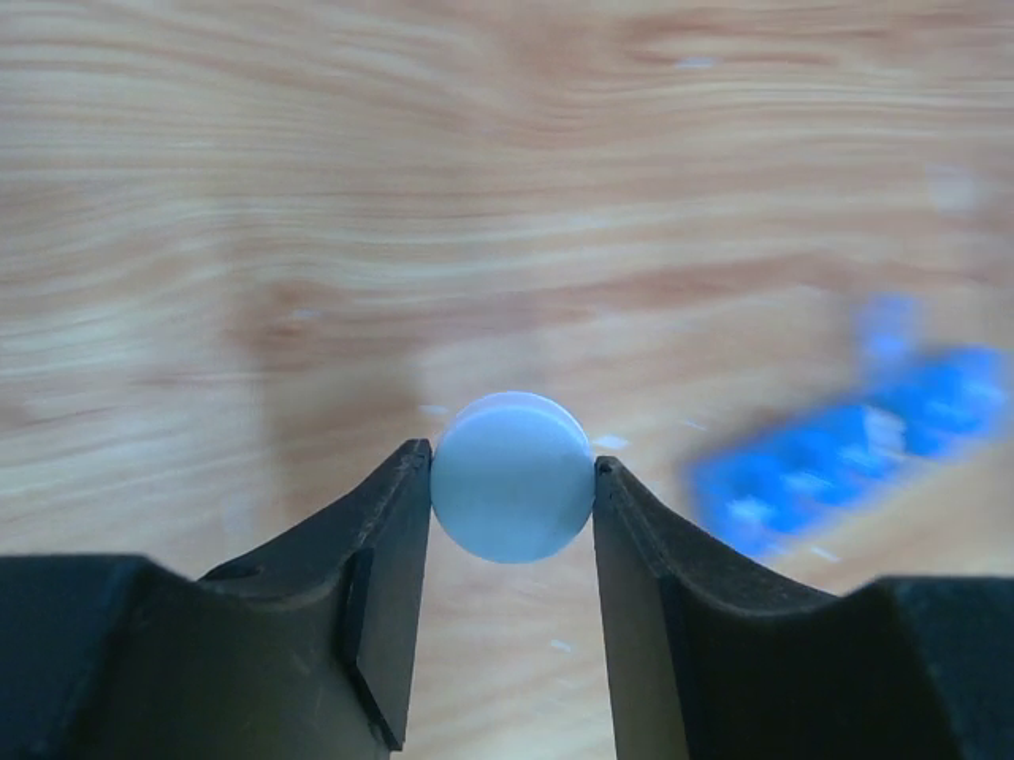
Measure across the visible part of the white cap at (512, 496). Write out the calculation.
Physical size ≈ 4.0 cm
Opposite edges: (512, 391), (512, 562)
Size in pixels = 562 − 391 = 171 px
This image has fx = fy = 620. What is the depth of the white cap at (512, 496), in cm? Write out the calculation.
Distance from the camera = focal length × physical size ÷ size in pixels = 620 × 4.0 ÷ 171 = 14.5 cm
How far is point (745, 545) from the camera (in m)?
0.23
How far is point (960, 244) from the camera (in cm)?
30.3
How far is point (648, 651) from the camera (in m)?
0.07
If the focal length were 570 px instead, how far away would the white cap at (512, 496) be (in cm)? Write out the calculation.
Distance from the camera = focal length × physical size ÷ size in pixels = 570 × 4.0 ÷ 171 = 13.3 cm
